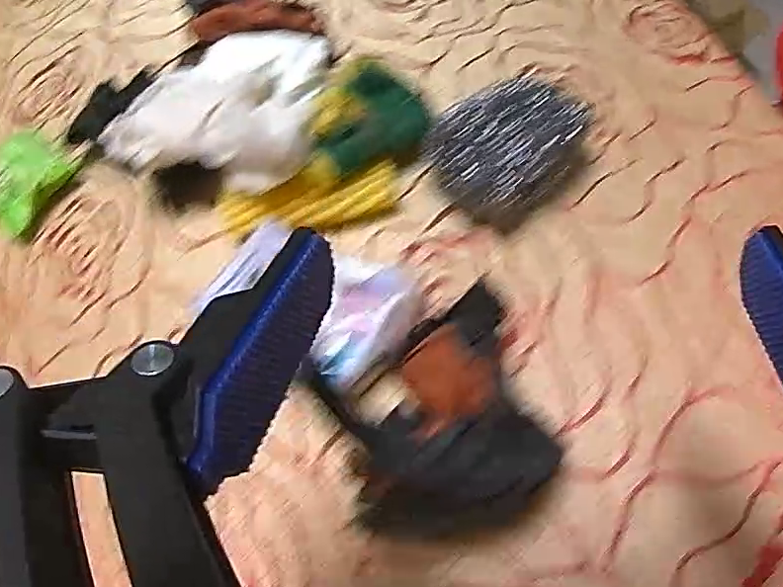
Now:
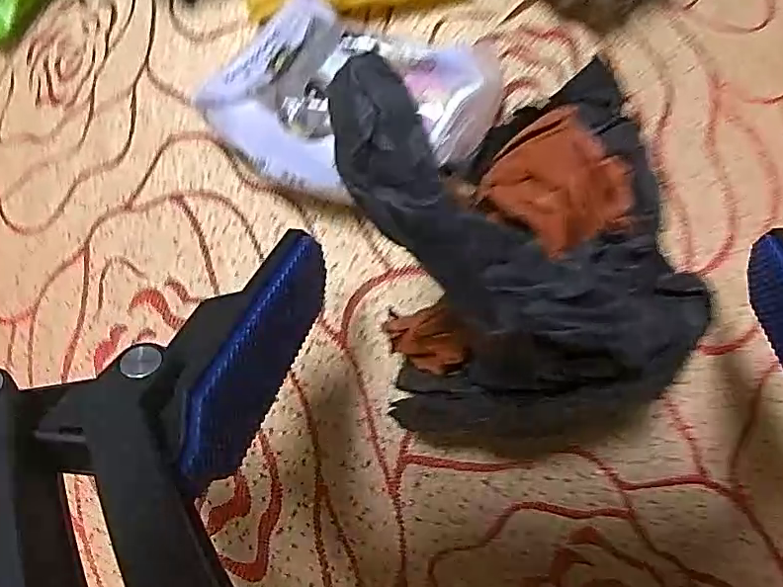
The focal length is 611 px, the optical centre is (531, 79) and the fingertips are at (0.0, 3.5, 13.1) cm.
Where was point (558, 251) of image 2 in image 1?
[443, 426]
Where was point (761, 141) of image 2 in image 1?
[634, 315]
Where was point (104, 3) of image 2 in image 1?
[107, 209]
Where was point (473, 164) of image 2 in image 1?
[399, 354]
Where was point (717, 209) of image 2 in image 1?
[593, 374]
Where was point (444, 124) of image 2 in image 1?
[377, 328]
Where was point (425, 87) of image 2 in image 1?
[362, 301]
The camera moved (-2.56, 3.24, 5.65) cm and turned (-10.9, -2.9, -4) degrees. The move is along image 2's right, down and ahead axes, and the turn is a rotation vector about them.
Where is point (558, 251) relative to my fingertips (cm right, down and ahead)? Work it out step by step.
Match in image 1: (443, 426)
Lens distortion: too large to triangulate
Estimated depth ≈ 10.1 cm
Right of the camera = (x - centre x) × depth / focal length = (558 - 531) × 10.1 / 611 = 0.4 cm
Down from the camera = (y - centre y) × depth / focal length = (251 - 79) × 10.1 / 611 = 2.8 cm
From the fingertips = (right, down, depth) - fingertips = (0.4, 2.8, 10.1) - (0.0, 3.5, 13.1) = (0.4, -0.7, -3.0) cm
Between the fingers? maybe
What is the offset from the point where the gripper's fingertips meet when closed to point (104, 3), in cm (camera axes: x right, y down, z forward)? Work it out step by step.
Match in image 1: (107, 209)
Lens distortion: too large to triangulate
Estimated depth ≈ 20.8 cm
Right of the camera ≈ -17.8 cm
Down from the camera ≈ -3.2 cm
From the fingertips = (right, down, depth) - fingertips = (-17.8, -3.2, 20.8) - (0.0, 3.5, 13.1) = (-17.8, -6.7, 7.7) cm
Between the fingers? no
